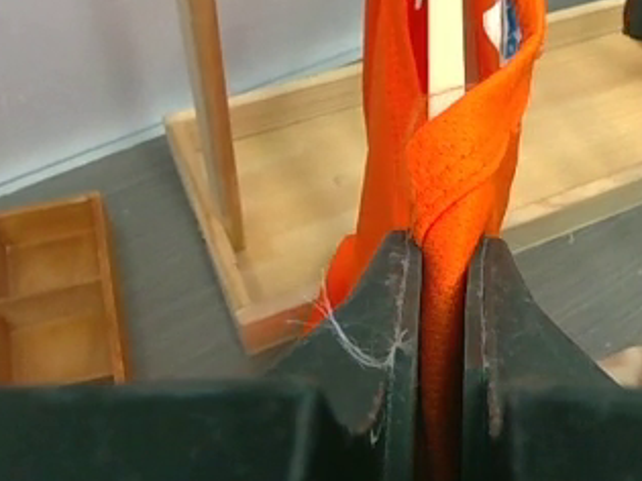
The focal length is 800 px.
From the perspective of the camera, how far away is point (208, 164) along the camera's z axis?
0.631 meters

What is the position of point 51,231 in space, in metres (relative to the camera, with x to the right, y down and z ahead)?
(-0.231, -0.010, 0.743)

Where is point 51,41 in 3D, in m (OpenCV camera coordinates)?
(-0.229, -0.172, 0.715)

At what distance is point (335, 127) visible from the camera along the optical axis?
0.818 metres

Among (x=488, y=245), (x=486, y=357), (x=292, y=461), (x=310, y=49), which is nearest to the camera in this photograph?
(x=292, y=461)

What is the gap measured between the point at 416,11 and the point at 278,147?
0.642 meters

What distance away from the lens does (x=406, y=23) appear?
0.546 feet

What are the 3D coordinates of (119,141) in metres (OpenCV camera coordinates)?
(-0.196, -0.099, 0.820)

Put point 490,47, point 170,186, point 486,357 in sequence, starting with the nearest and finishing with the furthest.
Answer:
point 486,357
point 490,47
point 170,186

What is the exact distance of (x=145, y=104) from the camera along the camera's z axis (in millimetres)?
822

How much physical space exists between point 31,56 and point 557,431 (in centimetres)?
74.6

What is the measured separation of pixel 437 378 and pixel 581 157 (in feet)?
2.385

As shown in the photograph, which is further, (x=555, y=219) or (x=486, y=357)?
(x=555, y=219)

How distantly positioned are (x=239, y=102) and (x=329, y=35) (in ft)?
0.531

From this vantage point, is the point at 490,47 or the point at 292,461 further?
the point at 490,47

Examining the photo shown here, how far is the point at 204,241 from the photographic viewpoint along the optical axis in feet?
2.472

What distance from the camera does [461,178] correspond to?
130 millimetres

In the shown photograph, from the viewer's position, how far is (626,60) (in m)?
0.878

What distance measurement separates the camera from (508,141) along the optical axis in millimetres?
137

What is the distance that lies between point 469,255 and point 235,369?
0.573m

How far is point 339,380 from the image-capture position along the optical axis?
0.084 metres

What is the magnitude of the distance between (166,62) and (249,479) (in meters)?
0.796

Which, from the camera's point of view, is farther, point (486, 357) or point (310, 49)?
point (310, 49)
